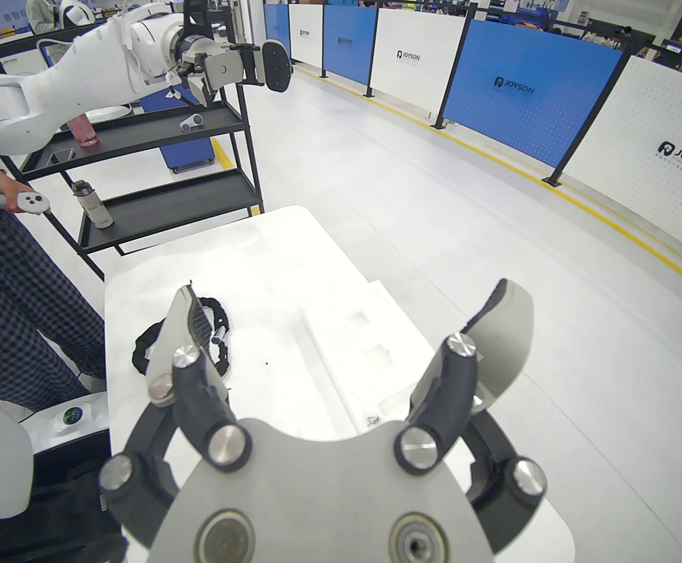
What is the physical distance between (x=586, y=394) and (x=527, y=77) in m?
2.57

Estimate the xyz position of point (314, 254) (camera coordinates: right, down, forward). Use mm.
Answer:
(-49, -45, 720)

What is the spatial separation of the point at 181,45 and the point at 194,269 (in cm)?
48.6

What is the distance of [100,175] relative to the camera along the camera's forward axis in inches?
85.74

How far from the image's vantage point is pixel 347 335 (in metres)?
0.53

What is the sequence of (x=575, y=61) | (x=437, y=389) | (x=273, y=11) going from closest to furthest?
(x=437, y=389) → (x=575, y=61) → (x=273, y=11)

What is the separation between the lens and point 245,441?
5.8cm

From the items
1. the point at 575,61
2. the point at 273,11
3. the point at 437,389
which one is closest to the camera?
the point at 437,389

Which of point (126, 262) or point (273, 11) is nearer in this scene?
point (126, 262)

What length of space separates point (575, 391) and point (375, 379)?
1.22 meters

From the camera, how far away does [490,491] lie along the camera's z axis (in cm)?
6.4

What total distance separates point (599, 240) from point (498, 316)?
2587 millimetres

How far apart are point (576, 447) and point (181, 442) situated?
4.574ft

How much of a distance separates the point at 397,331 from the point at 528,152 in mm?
2847

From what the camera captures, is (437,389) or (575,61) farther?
(575,61)

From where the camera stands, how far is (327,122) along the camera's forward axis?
2.97m

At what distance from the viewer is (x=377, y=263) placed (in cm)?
151.1

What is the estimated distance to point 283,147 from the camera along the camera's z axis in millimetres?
2484

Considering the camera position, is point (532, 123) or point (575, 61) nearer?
point (575, 61)

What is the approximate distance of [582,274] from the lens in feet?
4.97

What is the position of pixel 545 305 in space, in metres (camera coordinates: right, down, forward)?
(1.207, 0.197, 1.349)

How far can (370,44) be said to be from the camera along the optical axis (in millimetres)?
3248

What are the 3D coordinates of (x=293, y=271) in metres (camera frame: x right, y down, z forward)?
(-0.101, 0.003, 0.678)
